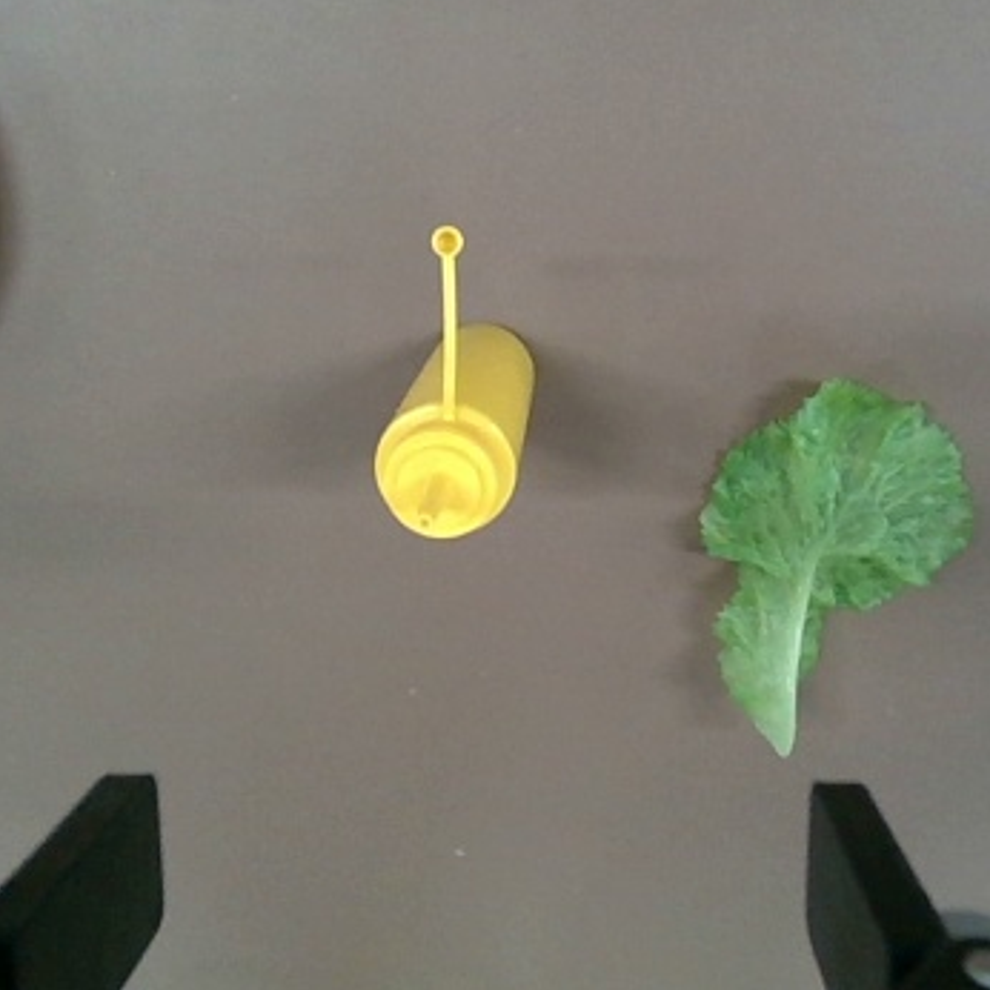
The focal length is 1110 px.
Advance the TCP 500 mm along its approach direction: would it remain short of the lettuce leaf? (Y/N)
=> N
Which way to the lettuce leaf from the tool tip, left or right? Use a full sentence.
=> Relative to the gripper, the lettuce leaf is on the right.
